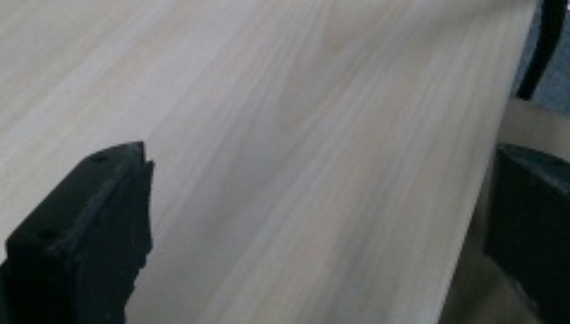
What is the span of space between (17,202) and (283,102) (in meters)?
0.094

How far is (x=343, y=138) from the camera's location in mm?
181

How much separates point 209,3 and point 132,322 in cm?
13.1

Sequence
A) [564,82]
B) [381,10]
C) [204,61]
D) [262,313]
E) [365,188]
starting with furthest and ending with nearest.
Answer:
[564,82] → [381,10] → [204,61] → [365,188] → [262,313]

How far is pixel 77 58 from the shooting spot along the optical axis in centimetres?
19.2

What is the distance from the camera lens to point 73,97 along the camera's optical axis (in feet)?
0.597

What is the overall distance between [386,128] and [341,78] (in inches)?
1.07

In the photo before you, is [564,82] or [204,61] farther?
[564,82]

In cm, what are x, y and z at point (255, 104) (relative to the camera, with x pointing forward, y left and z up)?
(18.6, 1.1, 2.1)

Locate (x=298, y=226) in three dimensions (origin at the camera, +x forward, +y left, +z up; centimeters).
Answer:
(16.2, -0.4, -2.0)

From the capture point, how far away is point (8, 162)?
16.6cm

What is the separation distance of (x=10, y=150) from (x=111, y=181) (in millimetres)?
106

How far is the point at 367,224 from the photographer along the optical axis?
0.164m

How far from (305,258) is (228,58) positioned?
8.4 cm

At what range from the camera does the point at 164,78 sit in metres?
0.190

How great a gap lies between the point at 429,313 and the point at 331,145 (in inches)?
2.44

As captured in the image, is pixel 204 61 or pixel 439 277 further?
pixel 204 61

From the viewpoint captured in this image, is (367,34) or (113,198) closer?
(113,198)

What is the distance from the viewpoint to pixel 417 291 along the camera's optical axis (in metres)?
0.154

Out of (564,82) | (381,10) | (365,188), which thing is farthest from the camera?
(564,82)

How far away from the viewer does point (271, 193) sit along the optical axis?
168 millimetres

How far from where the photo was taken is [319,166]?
174 millimetres

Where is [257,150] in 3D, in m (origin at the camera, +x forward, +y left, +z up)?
(0.176, 0.009, 0.004)
